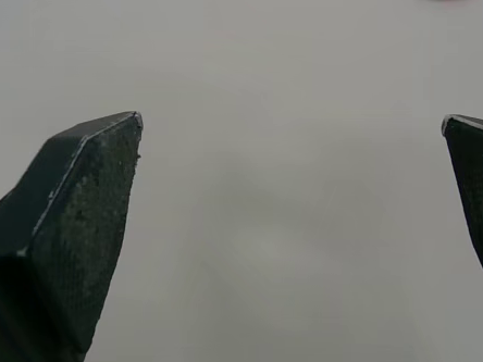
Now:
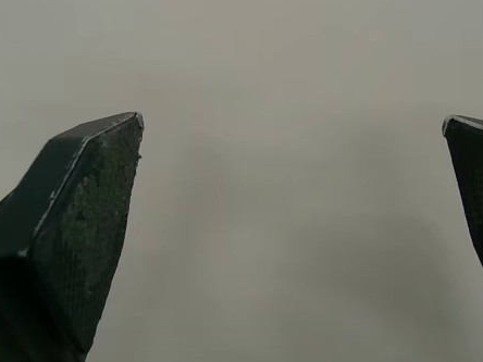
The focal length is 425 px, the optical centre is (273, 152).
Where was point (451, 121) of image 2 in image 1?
on the gripper
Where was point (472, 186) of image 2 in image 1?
on the gripper
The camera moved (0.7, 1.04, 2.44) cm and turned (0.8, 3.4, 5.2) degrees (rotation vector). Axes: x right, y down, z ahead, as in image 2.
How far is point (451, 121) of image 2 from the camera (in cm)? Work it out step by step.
Match in image 1: it moves with the camera, so can't triangulate
Depth by eye ≈ 9.5 cm
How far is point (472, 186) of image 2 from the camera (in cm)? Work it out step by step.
Match in image 1: it moves with the camera, so can't triangulate
Depth by eye ≈ 8.6 cm
